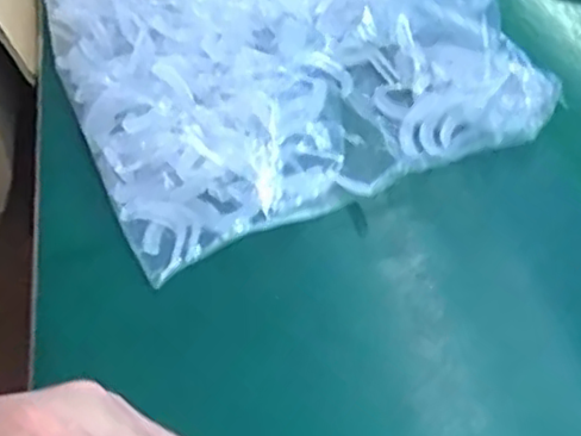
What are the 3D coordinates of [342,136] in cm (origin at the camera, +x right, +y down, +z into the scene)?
(3.1, -4.9, 46.1)

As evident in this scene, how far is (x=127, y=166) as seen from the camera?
17.71 inches

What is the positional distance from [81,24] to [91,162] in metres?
0.120

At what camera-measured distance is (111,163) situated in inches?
17.75

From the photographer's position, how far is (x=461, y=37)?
481 millimetres

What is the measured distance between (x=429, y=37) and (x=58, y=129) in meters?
0.239

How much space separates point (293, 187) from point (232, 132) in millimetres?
49

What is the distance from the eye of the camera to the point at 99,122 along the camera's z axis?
0.474 meters

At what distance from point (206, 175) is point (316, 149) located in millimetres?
69

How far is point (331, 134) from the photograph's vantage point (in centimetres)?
46.4

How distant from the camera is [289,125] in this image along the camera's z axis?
0.467m

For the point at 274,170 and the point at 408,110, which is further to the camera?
the point at 408,110

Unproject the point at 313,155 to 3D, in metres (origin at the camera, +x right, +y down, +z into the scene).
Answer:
(0.014, -0.036, 0.449)

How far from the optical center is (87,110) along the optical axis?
481 mm

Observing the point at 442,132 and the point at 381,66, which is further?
the point at 381,66

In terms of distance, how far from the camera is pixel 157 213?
423mm

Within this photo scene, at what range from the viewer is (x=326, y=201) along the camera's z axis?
0.432 m

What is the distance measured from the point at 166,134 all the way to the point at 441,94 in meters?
0.171

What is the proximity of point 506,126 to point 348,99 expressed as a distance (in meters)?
0.103

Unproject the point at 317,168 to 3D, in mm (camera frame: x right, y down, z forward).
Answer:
(15, -28, 439)
